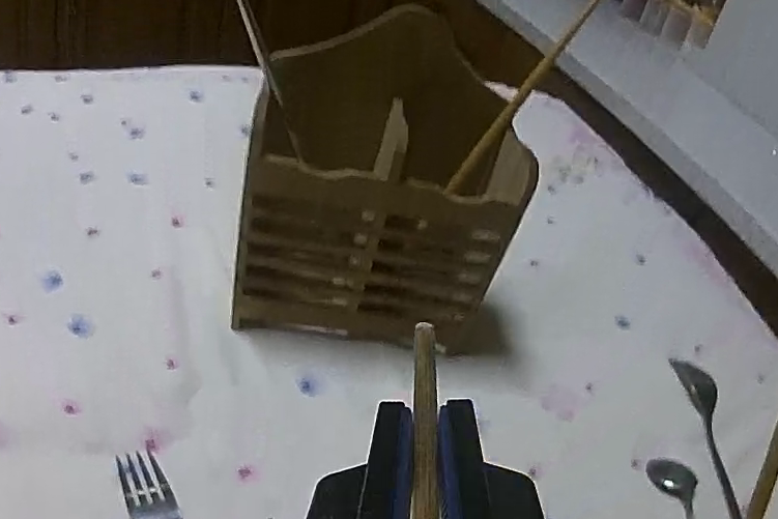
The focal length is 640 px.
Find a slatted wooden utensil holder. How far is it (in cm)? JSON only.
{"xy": [353, 238], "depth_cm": 33.0}
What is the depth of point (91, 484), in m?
0.255
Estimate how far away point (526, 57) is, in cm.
90.9
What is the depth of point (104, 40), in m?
1.140
